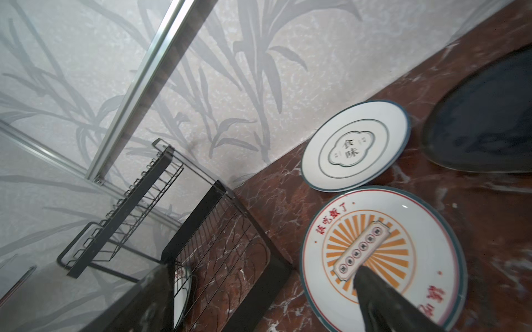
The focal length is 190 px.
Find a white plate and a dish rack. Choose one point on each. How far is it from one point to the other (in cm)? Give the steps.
White plate: at (359, 142), depth: about 35.5 cm
Dish rack: at (220, 244), depth: about 51.4 cm
Offset across the image: about 38.4 cm
Depth offset = 51.4 - 35.5 = 15.9 cm
Distance = sqrt(offset across the image^2 + depth offset^2) = sqrt(38.4^2 + 15.9^2) = 41.6 cm
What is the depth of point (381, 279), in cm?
8.0
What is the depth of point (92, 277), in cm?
64.8
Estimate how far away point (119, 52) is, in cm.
45.6
